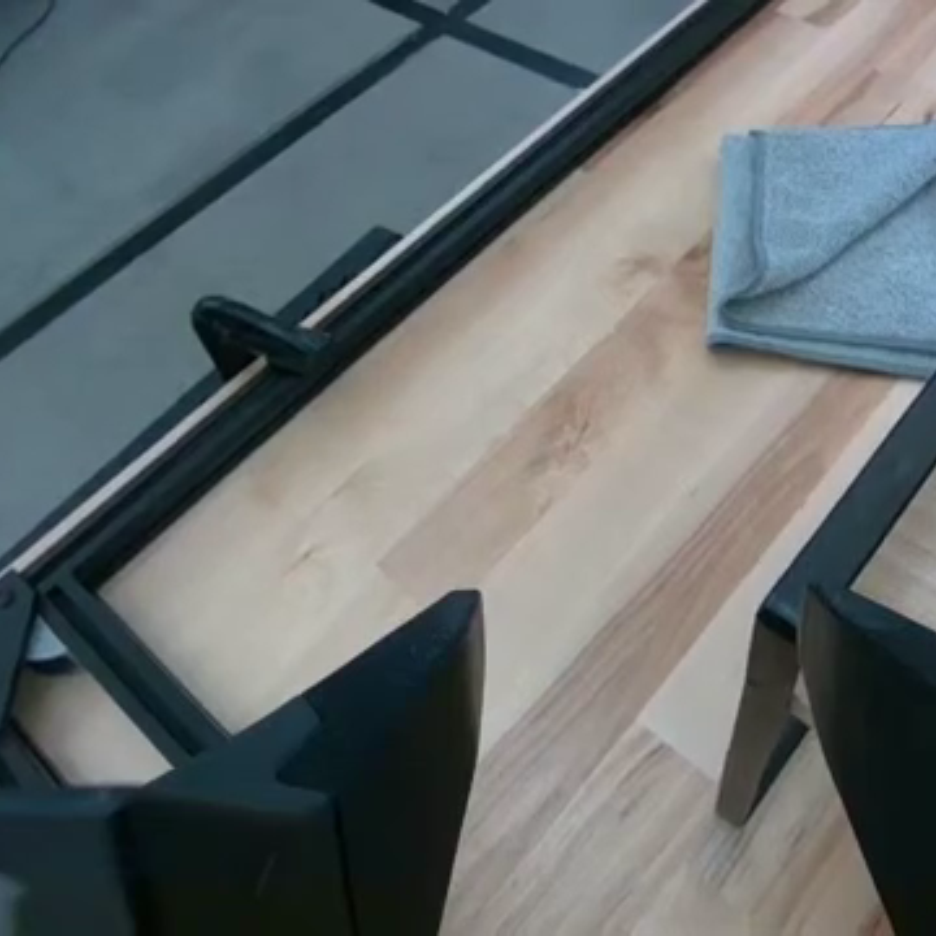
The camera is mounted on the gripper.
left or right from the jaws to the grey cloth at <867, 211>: Right.
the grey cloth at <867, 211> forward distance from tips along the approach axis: 0.361m.
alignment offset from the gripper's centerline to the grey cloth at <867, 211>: Right by 0.148m / up by 0.036m.
